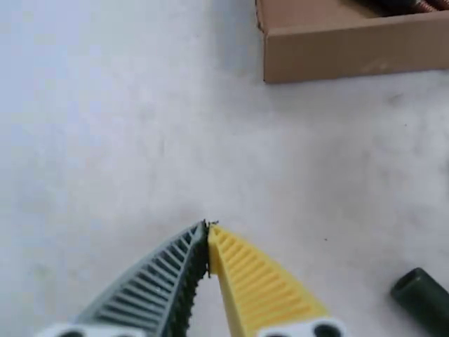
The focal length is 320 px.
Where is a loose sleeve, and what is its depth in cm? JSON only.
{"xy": [424, 298], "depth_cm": 13.1}
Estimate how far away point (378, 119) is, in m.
0.178
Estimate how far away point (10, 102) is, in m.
0.207
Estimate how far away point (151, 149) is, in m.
0.184
